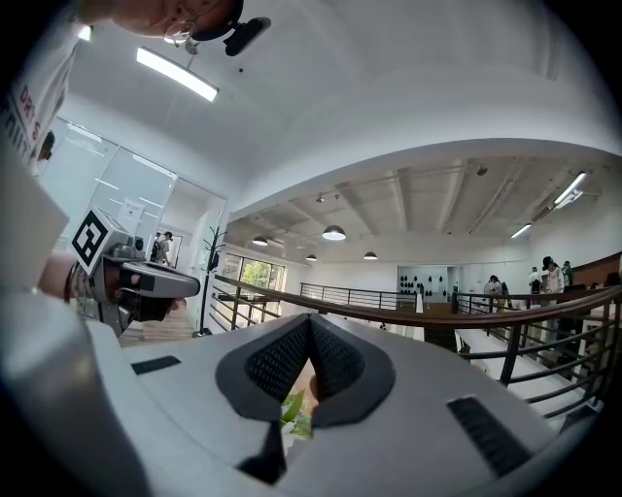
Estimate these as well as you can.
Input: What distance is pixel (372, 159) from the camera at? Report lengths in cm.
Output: Roughly 106.5 cm from the viewpoint.
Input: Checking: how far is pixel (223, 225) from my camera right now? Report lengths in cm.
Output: Somewhere near 230.3 cm.
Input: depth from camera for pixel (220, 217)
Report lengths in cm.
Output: The camera is 227.0 cm from pixel (220, 217).
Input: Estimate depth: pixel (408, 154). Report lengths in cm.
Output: Roughly 92.3 cm.
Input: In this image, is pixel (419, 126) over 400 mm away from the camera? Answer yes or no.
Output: Yes.
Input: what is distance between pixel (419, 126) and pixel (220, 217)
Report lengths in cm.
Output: That's roughly 289.5 cm.
